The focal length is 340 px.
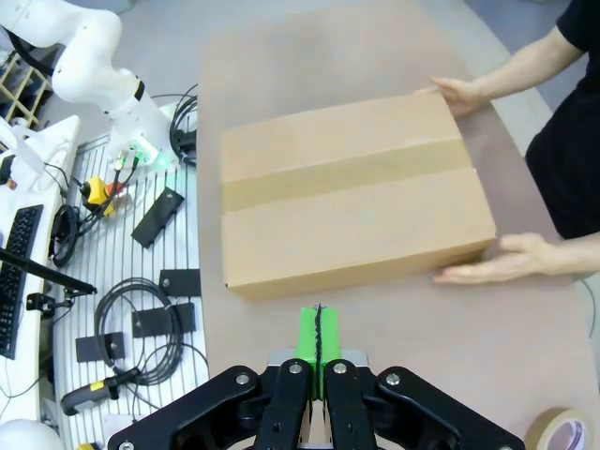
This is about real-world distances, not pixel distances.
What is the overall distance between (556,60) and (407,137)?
0.355 metres

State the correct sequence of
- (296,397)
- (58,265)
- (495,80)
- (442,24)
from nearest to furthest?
(296,397) → (495,80) → (58,265) → (442,24)

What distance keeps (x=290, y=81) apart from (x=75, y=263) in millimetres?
710

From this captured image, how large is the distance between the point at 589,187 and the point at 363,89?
1.576 ft

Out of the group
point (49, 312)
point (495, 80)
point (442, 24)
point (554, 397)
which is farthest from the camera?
point (442, 24)

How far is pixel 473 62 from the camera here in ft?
5.729

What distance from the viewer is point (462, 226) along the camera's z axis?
384mm

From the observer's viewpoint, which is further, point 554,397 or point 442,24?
point 442,24

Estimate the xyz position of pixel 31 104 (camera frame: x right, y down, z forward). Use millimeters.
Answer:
(-2592, -1237, 2342)

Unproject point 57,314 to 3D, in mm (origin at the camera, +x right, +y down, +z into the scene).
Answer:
(-640, 213, 713)

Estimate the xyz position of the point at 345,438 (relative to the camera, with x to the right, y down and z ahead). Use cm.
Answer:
(1.1, 5.2, 7.5)

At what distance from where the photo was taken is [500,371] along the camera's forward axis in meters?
0.400

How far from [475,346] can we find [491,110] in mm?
446

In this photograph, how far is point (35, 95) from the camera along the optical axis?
7.818 feet

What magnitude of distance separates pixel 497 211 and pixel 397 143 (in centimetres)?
21.1

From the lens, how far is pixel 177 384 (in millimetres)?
614

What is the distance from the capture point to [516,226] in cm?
47.5

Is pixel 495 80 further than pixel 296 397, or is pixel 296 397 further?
pixel 495 80

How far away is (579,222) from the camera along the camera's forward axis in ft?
1.682

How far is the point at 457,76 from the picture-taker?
609 millimetres

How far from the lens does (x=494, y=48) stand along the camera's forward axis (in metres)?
1.777

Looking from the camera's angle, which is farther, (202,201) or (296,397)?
(202,201)

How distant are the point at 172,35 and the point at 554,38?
2.787 meters
